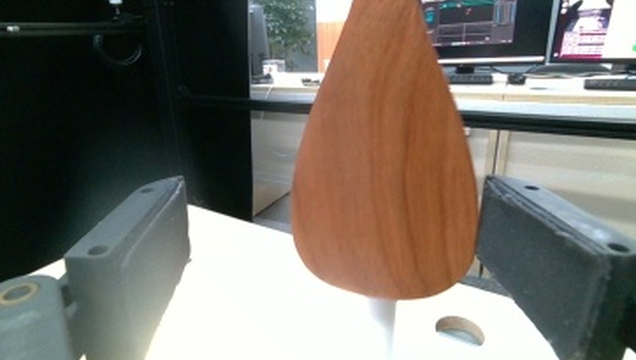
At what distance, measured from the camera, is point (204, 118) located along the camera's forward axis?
5.158ft

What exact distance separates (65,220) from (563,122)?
5.474ft

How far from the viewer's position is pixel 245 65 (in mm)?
1422

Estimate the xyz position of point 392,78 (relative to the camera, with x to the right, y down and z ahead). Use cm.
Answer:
(2.7, -3.7, 14.0)

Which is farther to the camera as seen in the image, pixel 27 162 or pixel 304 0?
pixel 304 0

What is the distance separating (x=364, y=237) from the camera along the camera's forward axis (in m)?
0.163

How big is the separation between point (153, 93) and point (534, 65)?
1585 mm

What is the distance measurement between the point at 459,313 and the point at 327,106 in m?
0.380

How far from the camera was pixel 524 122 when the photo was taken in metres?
0.956

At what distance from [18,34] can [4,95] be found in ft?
0.675

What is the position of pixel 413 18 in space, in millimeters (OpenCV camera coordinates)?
(33, -56, 132)

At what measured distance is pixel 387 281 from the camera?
16.8cm

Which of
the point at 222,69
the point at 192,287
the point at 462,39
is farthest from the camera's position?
the point at 462,39

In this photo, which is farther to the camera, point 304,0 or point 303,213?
point 304,0

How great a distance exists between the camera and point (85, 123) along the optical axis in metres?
1.437

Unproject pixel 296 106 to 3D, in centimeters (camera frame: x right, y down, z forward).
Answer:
(-7.6, -25.1, 129.3)

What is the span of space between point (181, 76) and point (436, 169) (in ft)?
5.326

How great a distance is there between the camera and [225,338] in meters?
0.421

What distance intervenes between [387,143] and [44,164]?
5.149ft

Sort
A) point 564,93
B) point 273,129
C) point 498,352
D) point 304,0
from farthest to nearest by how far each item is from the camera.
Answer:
1. point 304,0
2. point 273,129
3. point 564,93
4. point 498,352

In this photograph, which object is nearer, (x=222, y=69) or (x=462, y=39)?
(x=222, y=69)

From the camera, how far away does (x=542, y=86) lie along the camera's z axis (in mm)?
1368

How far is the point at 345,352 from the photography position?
1.306 feet
